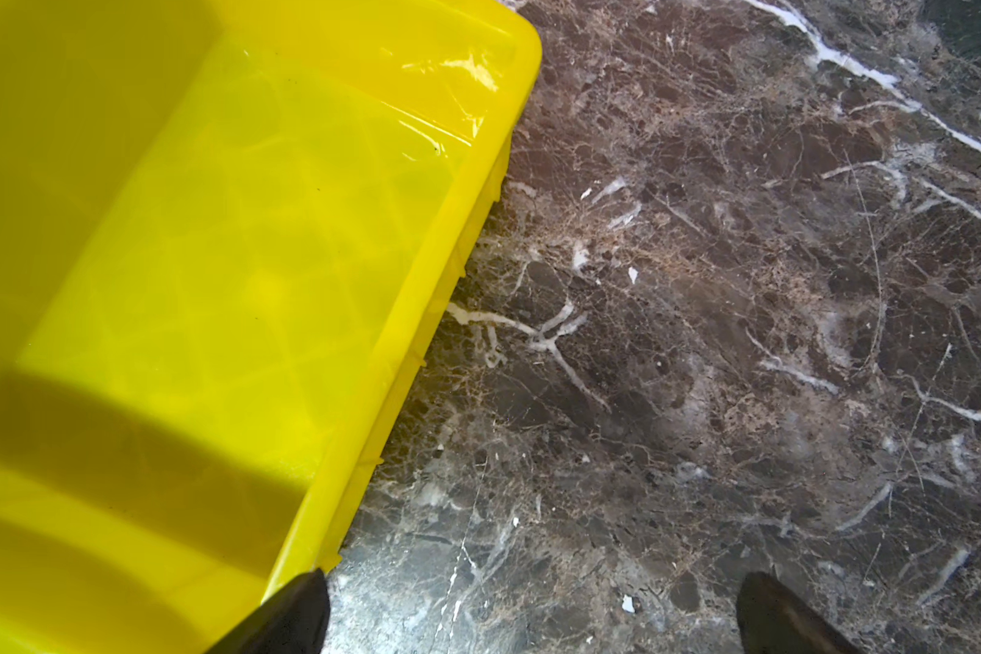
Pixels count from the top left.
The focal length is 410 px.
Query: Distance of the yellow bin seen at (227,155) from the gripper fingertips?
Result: 22.5 centimetres
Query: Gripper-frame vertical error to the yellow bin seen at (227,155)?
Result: 7.9 centimetres up
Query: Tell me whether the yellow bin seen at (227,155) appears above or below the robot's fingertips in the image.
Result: above
